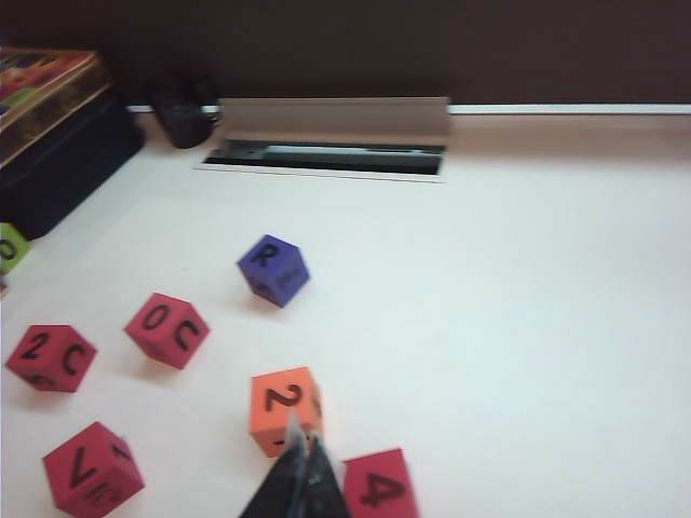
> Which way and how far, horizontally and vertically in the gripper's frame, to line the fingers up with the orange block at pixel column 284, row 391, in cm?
Left by 5.2 centimetres, then down by 22.7 centimetres.
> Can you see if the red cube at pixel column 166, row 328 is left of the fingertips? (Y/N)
Y.
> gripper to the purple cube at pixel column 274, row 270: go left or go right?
Left.
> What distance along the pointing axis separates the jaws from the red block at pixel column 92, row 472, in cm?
17.8 centimetres.
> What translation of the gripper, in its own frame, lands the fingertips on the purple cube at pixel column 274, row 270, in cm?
Left by 7.8 centimetres, then down by 19.4 centimetres, then forward by 36.0 centimetres.
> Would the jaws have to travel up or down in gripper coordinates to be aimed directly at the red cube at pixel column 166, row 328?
Down.
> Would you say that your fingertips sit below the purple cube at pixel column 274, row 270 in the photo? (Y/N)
Y.
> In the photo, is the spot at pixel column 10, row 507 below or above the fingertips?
Below.
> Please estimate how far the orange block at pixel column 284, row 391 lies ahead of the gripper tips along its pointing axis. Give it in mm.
227 millimetres.
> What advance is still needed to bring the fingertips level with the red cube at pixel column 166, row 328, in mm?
307 millimetres.
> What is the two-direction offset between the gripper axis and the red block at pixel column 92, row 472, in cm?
Left by 20.0 centimetres, then down by 26.8 centimetres.
